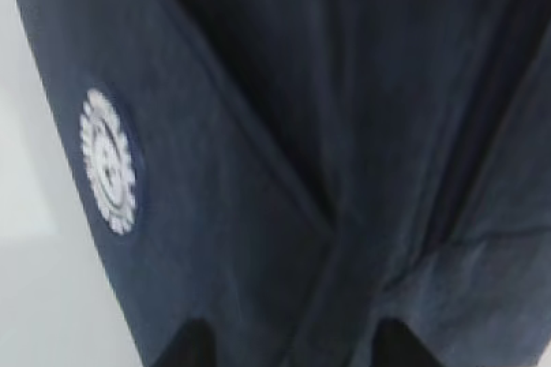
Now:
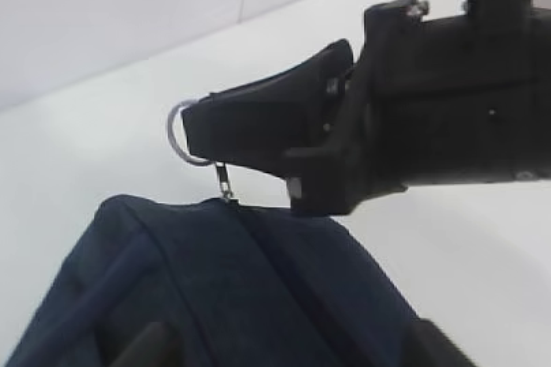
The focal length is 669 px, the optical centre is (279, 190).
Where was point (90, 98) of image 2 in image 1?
out of view
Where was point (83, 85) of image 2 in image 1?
out of view
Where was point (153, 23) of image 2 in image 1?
out of view
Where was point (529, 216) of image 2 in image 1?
out of view
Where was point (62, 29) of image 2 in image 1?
out of view
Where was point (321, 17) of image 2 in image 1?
out of view
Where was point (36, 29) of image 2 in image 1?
out of view
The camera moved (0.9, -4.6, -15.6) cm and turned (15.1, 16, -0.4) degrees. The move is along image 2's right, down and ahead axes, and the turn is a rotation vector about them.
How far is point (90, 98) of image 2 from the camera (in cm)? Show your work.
In image 1: out of view, so can't triangulate
Depth ~ 53.8 cm
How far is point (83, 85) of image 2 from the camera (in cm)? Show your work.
In image 1: out of view, so can't triangulate
Depth ~ 54.6 cm
